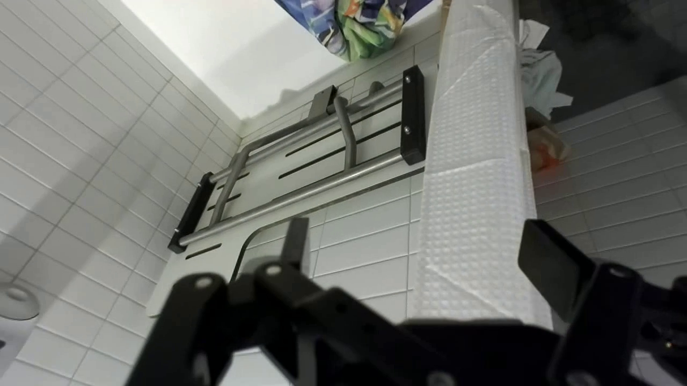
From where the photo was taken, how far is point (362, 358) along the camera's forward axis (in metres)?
0.08

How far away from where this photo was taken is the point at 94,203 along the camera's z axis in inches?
43.98

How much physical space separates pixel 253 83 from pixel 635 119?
141.7 cm

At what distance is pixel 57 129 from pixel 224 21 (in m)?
0.68

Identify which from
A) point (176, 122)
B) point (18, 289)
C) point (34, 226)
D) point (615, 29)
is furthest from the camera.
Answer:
point (176, 122)

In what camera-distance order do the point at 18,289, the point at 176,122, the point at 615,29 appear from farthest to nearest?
the point at 176,122, the point at 615,29, the point at 18,289

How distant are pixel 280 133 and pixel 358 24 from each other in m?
0.43

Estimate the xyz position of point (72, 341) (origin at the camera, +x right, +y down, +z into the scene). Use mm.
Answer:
(-653, 357, 947)

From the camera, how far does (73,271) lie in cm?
100.7

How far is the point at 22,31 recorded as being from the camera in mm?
1129

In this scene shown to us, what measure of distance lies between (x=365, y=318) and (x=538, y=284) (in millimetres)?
92

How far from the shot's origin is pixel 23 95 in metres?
1.07

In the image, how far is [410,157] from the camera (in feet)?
2.49

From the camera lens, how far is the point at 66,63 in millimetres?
1208

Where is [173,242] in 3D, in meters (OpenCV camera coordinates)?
(-0.512, 0.149, 1.181)

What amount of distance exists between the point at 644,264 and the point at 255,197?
1.07m

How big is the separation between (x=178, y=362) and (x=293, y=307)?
2.7cm

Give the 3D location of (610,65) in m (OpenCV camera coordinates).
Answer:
(0.885, -0.424, 1.307)

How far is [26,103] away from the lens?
3.498ft

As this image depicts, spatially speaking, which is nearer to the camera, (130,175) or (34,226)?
(34,226)

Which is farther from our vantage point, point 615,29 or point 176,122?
point 176,122

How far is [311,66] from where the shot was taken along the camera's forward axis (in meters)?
1.52
